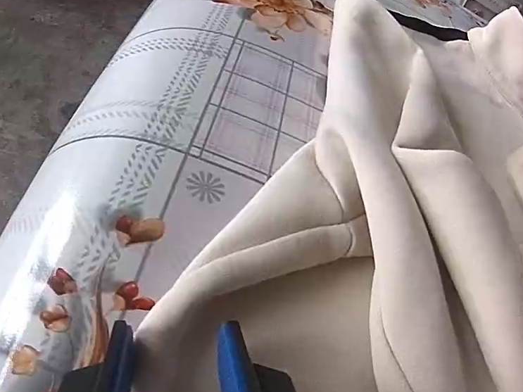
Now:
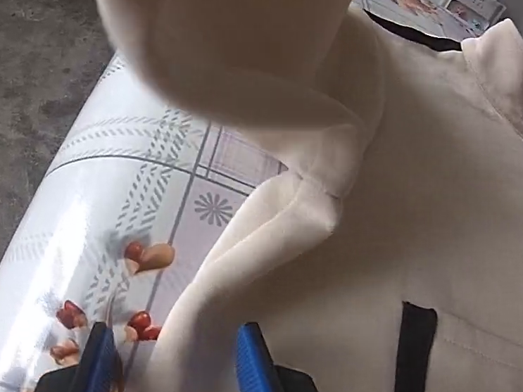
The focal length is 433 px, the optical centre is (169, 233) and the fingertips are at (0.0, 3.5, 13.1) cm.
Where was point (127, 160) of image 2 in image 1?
[124, 140]
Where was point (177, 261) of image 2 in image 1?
[167, 235]
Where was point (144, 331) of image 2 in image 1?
[132, 300]
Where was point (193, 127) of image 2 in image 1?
[190, 110]
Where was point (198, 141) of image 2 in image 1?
[194, 123]
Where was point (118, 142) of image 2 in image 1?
[116, 123]
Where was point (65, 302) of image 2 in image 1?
[57, 270]
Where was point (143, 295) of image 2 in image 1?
[132, 266]
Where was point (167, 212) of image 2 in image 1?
[160, 189]
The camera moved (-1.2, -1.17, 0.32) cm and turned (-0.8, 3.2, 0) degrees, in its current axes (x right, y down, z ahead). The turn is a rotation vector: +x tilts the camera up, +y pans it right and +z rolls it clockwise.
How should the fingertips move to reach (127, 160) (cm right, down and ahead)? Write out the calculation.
In image 1: (124, 140)
Lens distortion: small
With the camera's turn undone = (124, 140) rotated by (0.8, -3.2, 0) degrees = (99, 133)
Shift in x = 99 - 127 = -28 px
Pixels from centre = 99 - 169 = -70 px
Depth = (focal length * move right - pixels from centre * move ahead) / shift = (433 * (-1.2) - (-70) * 0.32) / (-28) = (-519.6 - (-22.4)) / (-28) = -497.2 / (-28) = 17.8 cm
Right of the camera = (x - centre x) * depth / focal length = (127 - 169) * 17.8 / 433 = -1.7 cm
Down from the camera = (y - centre y) * depth / focal length = (160 - 233) * 17.8 / 433 = -3.0 cm
From the fingertips = (right, down, depth) - fingertips = (-1.7, -3.0, 17.8) - (0.0, 3.5, 13.1) = (-1.7, -6.5, 4.7) cm
Between the fingers? no
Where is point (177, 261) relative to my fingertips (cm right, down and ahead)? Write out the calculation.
In image 1: (167, 235)
Lens distortion: small
With the camera's turn undone = (167, 235) rotated by (0.8, -3.2, 0) degrees = (143, 229)
Shift in x = 143 - 177 = -34 px
Pixels from centre = 143 - 169 = -26 px
Depth = (focal length * move right - pixels from centre * move ahead) / shift = (433 * (-1.2) - (-26) * 0.32) / (-34) = (-519.6 - (-8.32)) / (-34) = -511.28 / (-34) = 15.0 cm
Right of the camera = (x - centre x) * depth / focal length = (177 - 169) * 15.0 / 433 = 0.3 cm
Down from the camera = (y - centre y) * depth / focal length = (261 - 233) * 15.0 / 433 = 1.0 cm
From the fingertips = (right, down, depth) - fingertips = (0.3, 1.0, 15.0) - (0.0, 3.5, 13.1) = (0.3, -2.5, 1.9) cm
Between the fingers? no
